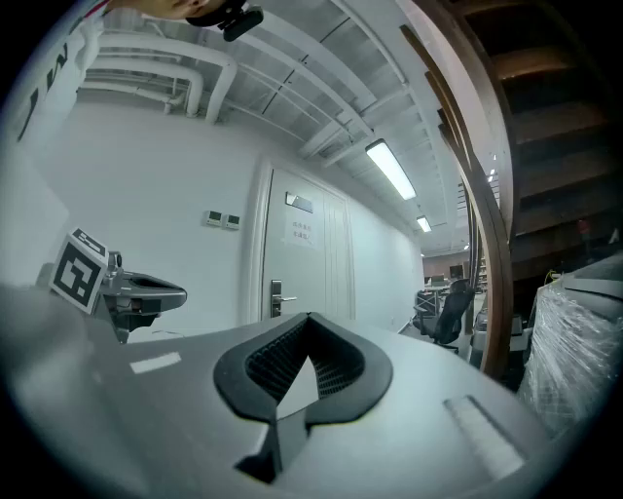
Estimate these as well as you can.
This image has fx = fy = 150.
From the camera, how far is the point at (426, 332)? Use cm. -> 133.7
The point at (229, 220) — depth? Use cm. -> 79.2
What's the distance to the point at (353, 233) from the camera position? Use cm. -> 160.7
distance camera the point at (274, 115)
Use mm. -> 1042
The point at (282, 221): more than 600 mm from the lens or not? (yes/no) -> yes
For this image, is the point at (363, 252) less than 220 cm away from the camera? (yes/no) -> yes
